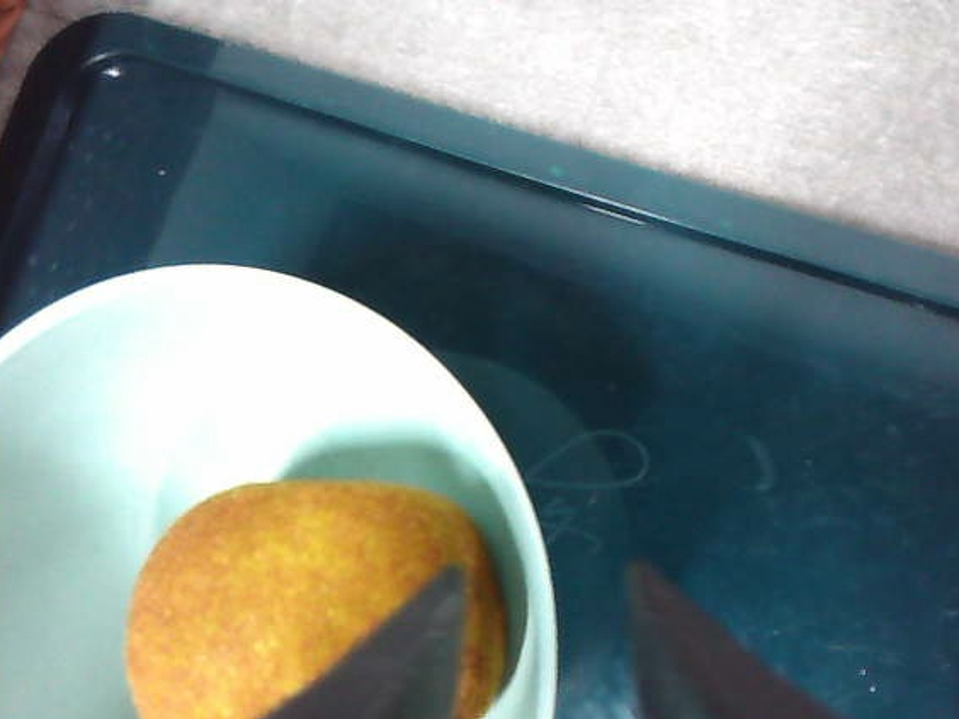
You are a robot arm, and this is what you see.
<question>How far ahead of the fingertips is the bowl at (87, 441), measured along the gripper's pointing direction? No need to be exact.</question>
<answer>4cm</answer>
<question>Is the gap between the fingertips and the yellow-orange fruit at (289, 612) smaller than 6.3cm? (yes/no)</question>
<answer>yes</answer>
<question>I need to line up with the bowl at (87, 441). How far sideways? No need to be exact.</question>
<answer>left by 9cm</answer>
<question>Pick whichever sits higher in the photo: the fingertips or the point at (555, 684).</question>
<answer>the fingertips</answer>
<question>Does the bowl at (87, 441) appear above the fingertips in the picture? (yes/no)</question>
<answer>yes</answer>
